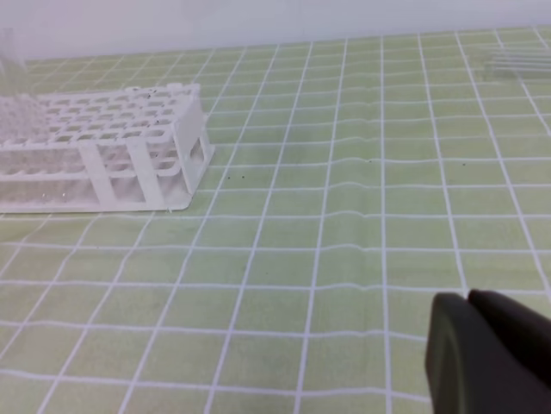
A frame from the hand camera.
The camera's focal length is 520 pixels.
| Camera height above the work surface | 9.4 in |
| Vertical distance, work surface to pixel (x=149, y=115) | 2.6 in |
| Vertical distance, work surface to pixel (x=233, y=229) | 0.0 in |
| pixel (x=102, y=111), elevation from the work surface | 2.5 in |
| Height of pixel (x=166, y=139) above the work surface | 2.6 in |
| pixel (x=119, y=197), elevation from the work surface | 0.6 in |
